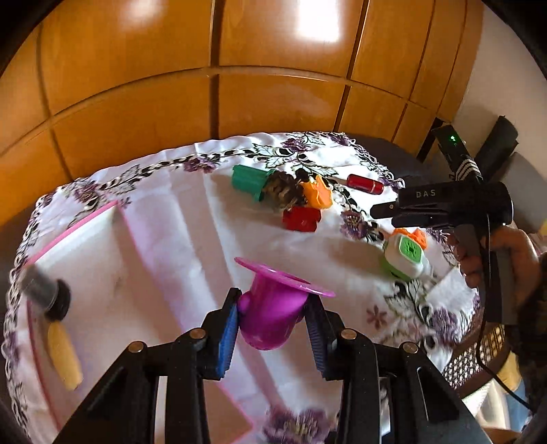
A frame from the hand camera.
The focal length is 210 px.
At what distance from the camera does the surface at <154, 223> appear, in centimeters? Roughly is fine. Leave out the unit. 25
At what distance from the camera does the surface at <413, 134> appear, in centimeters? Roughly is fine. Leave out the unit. 79
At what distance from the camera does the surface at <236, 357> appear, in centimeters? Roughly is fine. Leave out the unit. 16
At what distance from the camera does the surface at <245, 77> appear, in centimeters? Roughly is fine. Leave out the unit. 37
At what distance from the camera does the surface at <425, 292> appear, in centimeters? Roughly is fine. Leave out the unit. 23
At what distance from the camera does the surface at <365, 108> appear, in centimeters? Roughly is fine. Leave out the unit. 56
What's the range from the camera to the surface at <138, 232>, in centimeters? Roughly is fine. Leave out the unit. 23
